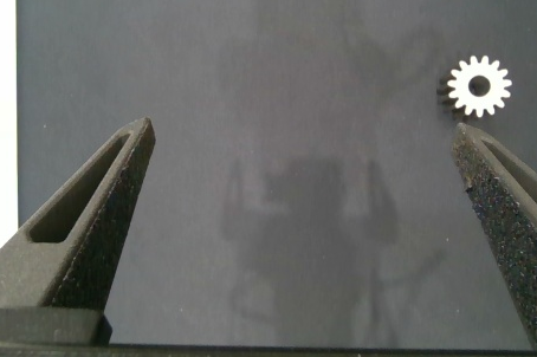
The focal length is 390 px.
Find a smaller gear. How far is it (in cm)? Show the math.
Pixel: (474, 91)
Edges: (453, 111), (498, 69)
Span in pixels = sqrt((498 - 453)^2 + (111 - 69)^2) = 62 px
Real span ≈ 4.2 cm
Depth = focal length * real span / span in pixels = 390 * 4.2 / 62 = 26.4 cm
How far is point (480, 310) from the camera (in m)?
0.283
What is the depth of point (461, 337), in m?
0.284
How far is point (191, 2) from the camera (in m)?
0.314
